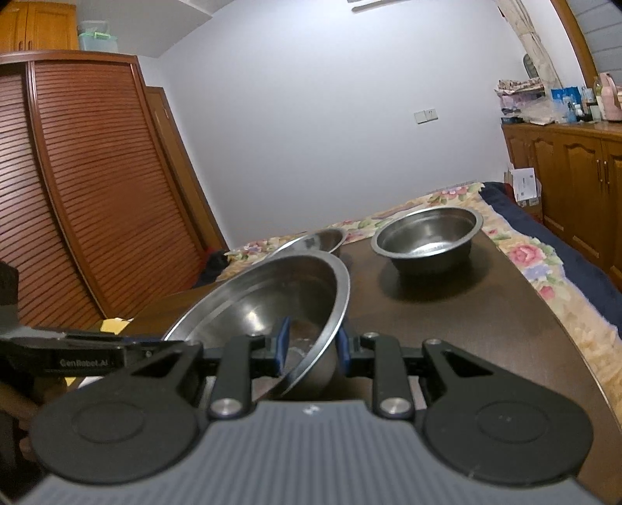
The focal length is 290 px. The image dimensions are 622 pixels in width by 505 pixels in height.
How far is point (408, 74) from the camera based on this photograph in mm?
1645

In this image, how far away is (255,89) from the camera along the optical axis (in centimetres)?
188.6

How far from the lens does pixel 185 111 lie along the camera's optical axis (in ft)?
6.71

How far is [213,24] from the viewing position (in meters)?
1.68

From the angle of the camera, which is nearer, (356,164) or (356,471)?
(356,471)

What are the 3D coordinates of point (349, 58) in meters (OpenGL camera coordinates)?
(0.251, 1.417, -1.676)

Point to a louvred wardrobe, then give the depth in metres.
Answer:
(78, 194), 0.792 metres

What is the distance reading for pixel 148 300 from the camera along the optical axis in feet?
3.42

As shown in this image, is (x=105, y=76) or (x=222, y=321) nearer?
(x=222, y=321)

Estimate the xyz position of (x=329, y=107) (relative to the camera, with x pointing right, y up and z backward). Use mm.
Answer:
(104, 1070, -1858)

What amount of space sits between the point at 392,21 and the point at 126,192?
2042mm

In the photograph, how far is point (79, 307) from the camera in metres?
0.74

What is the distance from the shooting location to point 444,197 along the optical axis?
1222mm

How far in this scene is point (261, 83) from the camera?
6.095 ft

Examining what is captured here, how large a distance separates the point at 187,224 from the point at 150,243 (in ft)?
0.94

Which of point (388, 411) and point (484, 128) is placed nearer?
point (388, 411)

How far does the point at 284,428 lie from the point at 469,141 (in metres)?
2.22

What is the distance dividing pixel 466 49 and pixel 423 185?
1153 millimetres
